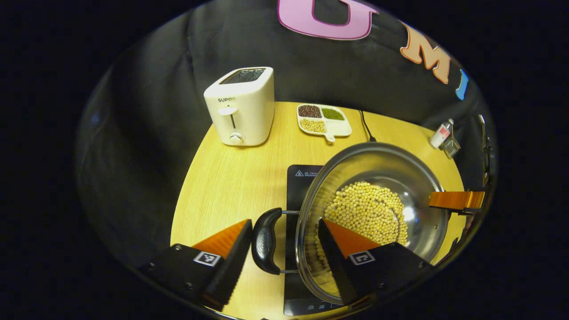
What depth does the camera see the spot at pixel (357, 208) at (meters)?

0.181 m

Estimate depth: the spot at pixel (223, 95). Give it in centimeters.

20.5 cm

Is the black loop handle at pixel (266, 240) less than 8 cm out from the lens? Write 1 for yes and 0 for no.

0

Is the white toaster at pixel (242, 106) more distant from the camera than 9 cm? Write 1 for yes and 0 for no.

1

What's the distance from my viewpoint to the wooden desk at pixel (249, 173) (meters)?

0.277 m

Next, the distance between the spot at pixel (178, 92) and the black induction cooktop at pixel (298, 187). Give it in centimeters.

52.8 cm

